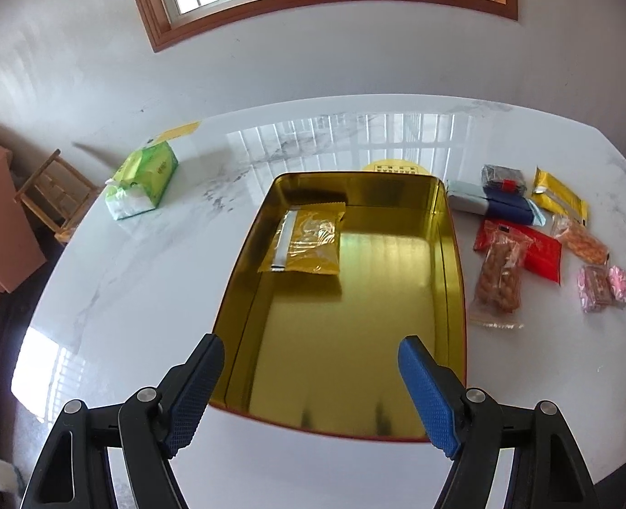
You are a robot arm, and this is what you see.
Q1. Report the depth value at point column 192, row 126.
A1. Somewhere near 0.584 meters.

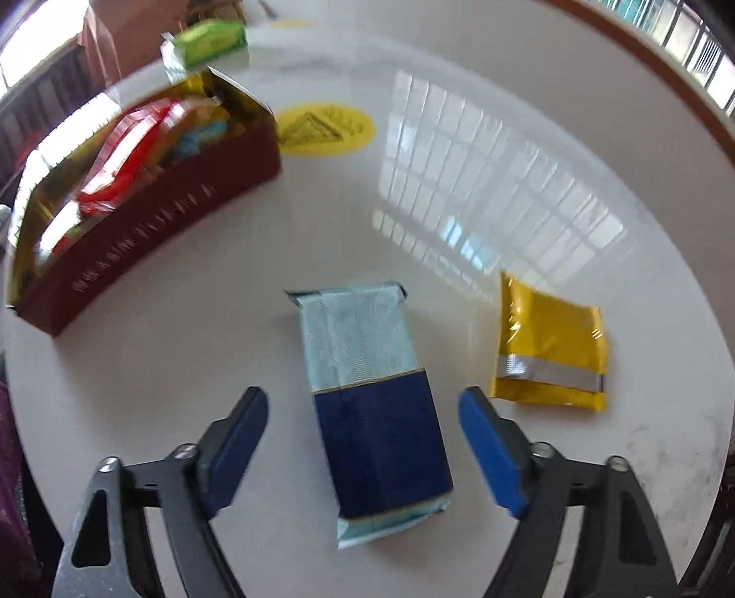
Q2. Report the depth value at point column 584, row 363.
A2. Somewhere near 0.136 meters.

